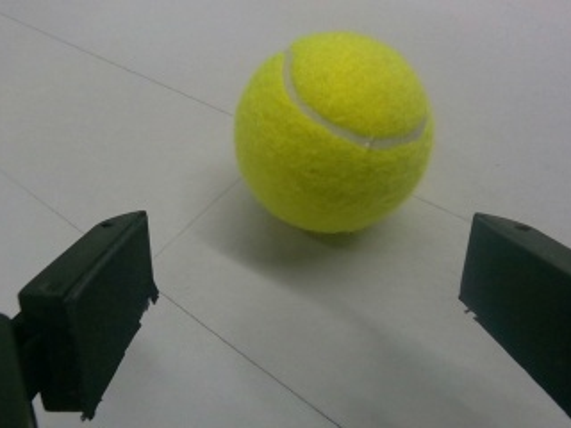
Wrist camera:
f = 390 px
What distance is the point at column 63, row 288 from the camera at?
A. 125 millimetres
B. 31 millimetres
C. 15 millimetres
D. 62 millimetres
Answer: D
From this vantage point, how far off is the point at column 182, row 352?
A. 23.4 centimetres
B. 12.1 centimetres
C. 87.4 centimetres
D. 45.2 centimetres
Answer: B
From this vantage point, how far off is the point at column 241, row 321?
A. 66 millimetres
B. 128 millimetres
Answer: B
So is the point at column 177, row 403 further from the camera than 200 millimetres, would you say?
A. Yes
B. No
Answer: B
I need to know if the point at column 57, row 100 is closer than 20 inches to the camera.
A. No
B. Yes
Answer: B
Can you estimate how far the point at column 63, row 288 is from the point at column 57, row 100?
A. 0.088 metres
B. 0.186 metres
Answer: B
